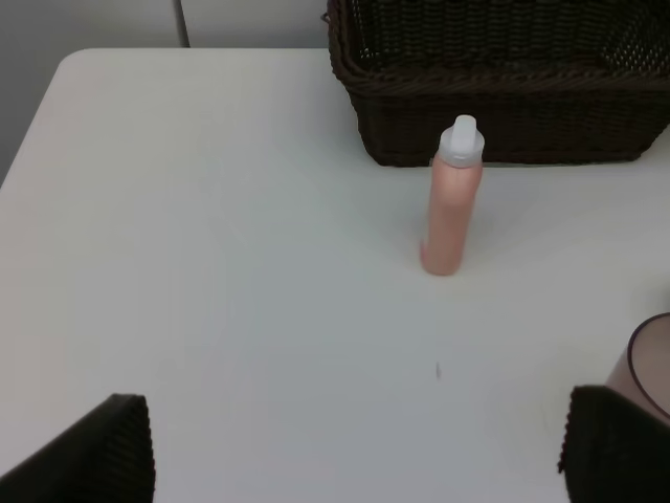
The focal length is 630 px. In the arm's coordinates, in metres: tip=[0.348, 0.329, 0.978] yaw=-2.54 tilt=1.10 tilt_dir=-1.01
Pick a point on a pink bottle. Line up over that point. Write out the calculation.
Pink bottle: at (453, 198)
Going straight down, the gripper lands: below the picture
Gap right in the picture ≈ 0.085 m
Gap up in the picture ≈ 0.232 m
Picture right, in the arm's axes = (cos(yaw), sin(yaw)) = (cos(-2.54), sin(-2.54)) = (-0.824, -0.566)
Picture up, in the arm's axes = (-sin(yaw), cos(yaw)) = (0.566, -0.824)
Move = gap right × picture right + gap up × picture up = 0.085 × (-0.824, -0.566) + 0.232 × (0.566, -0.824) = (0.061, -0.239) m
New position = tip + move = (0.348, 0.329) + (0.061, -0.239) = (0.409, 0.090) m
Distance to move = √(0.061² + (-0.239)²) = 0.247 m
Lined up already (within 0.02 m)? 0.247 ≥ 0.02, so no
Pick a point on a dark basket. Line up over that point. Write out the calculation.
Dark basket: at (503, 84)
Going straight down, the gripper lands: below the picture
Gap right in the picture ≈ 0.129 m
Gap up in the picture ≈ 0.331 m
Picture right, in the arm's axes = (cos(yaw), sin(yaw)) = (cos(-2.54), sin(-2.54)) = (-0.824, -0.566)
Picture up, in the arm's axes = (-sin(yaw), cos(yaw)) = (0.566, -0.824)
Move = gap right × picture right + gap up × picture up = 0.129 × (-0.824, -0.566) + 0.331 × (0.566, -0.824) = (0.081, -0.346) m
New position = tip + move = (0.348, 0.329) + (0.081, -0.346) = (0.429, -0.017) m
Distance to move = √(0.081² + (-0.346)²) = 0.355 m
Lined up already (within 0.02 m)? 0.355 ≥ 0.02, so no
